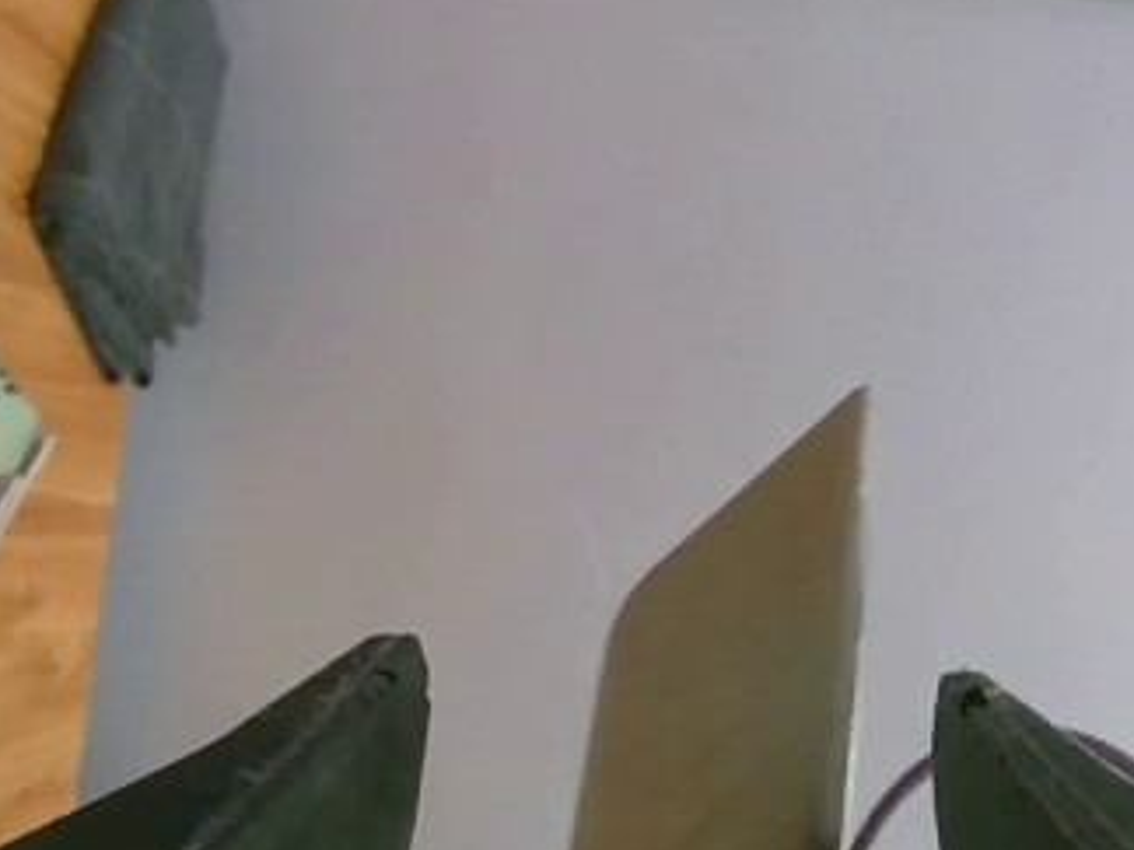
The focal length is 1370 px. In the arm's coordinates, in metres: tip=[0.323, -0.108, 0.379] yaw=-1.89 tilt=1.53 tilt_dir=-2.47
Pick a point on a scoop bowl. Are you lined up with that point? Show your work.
Scoop bowl: pixel (729, 795)
Spot straight below the gripper: (672, 661)
Gap right in the image ≈ -0.015 m, ignoring height (the point only appears right of the landing spot because of the viewpoint)
Gap up in the image ≈ -0.007 m
Image right, in the arm's axes = (cos(yaw), sin(yaw)) = (cos(-1.89), sin(-1.89)) = (-0.314, -0.949)
Image up, in the arm's axes = (-sin(yaw), cos(yaw)) = (0.949, -0.314)
Move = gap right × image right + gap up × image up = -0.015 × (-0.314, -0.949) + (-0.007) × (0.949, -0.314) = (-0.002, 0.016) m
Target = tip + move = (0.323, -0.108) + (-0.002, 0.016) = (0.321, -0.092) m
Length of the move = √((-0.002)² + 0.016²) = 0.016 m
Lined up (within 0.02 m)? 0.016 < 0.02, so yes
